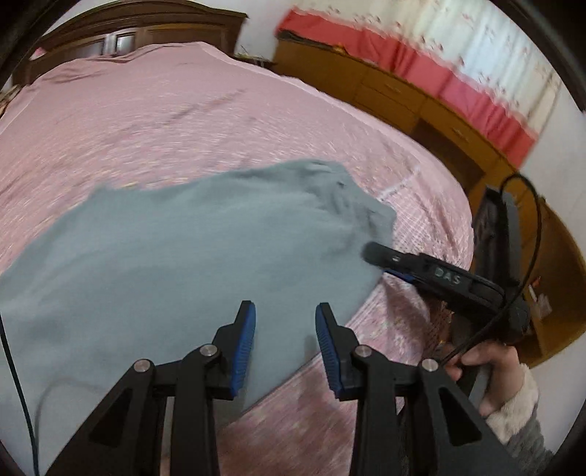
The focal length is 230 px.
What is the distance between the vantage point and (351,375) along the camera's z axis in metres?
0.07

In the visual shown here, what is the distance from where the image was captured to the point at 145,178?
195 mm

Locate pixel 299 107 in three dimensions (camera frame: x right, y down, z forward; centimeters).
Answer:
(3.9, -33.5, 45.7)

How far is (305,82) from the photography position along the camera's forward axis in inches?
61.62

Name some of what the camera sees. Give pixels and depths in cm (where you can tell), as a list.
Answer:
- low orange-brown cabinet (402, 96): 112.7 cm
- dark wooden headboard (138, 32)
- pink bedspread (164, 121): 27.7 cm

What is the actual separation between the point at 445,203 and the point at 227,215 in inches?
16.51

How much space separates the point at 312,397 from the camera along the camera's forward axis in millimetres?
126

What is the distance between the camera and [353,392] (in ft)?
0.21

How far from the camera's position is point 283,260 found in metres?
0.18

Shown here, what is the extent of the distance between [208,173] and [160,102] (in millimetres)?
291

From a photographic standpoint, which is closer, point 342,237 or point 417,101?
point 342,237

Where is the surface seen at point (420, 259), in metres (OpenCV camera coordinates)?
(0.124, 0.009, 0.177)

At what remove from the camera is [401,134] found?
1.931 ft

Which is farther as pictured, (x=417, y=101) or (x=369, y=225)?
(x=417, y=101)

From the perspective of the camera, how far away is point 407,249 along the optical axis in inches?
9.43

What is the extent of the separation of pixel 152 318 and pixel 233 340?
0.06m

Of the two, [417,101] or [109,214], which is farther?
[417,101]

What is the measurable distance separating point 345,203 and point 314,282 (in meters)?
0.11
